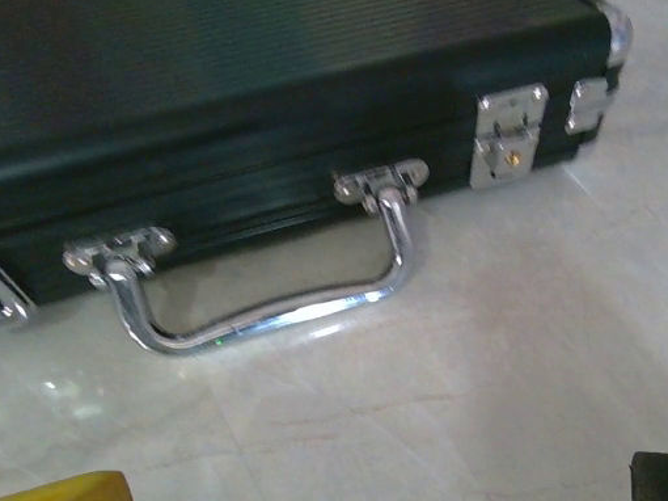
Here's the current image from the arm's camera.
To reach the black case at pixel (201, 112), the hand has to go left.
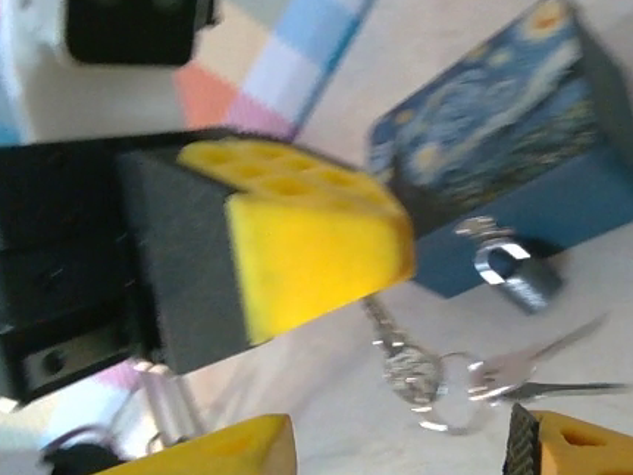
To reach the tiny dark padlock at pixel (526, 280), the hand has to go right.
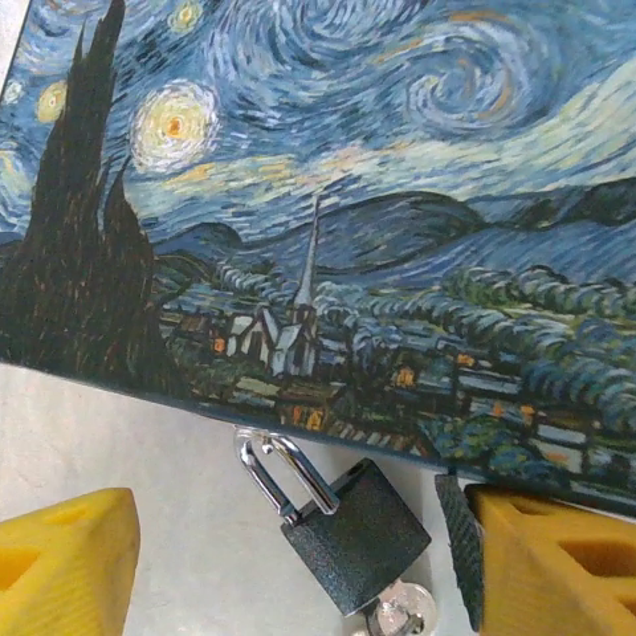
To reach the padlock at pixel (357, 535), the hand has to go right.
